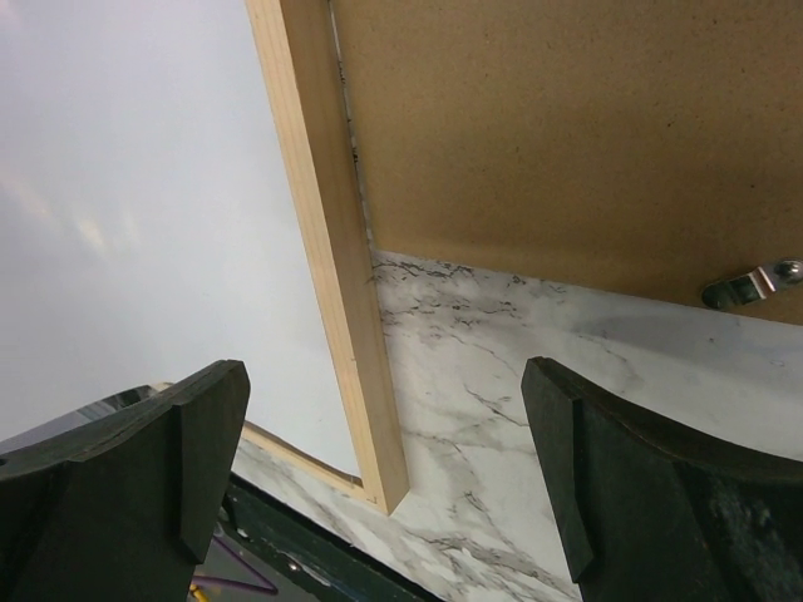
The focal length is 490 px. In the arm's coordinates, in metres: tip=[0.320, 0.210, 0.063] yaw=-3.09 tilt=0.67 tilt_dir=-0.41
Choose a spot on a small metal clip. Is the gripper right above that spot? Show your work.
Small metal clip: pixel (776, 276)
Going straight down, the gripper lands at: (462, 298)
Offset right in the image ≈ 0.085 m
Offset up in the image ≈ 0.039 m
Image right, in the arm's axes = (cos(yaw), sin(yaw)) = (cos(-3.09), sin(-3.09)) = (-0.999, -0.052)
Image up, in the arm's axes = (-sin(yaw), cos(yaw)) = (0.052, -0.999)
Move = offset right · image right + offset up · image up = 0.085 · (-0.999, -0.052) + 0.039 · (0.052, -0.999) = (-0.083, -0.043) m
Target = tip + move = (0.320, 0.210) + (-0.083, -0.043) = (0.237, 0.167) m
Distance to move = √((-0.083)² + (-0.043)²) = 0.093 m
Lined up (within 0.02 m)? 0.093 ≥ 0.02, so no
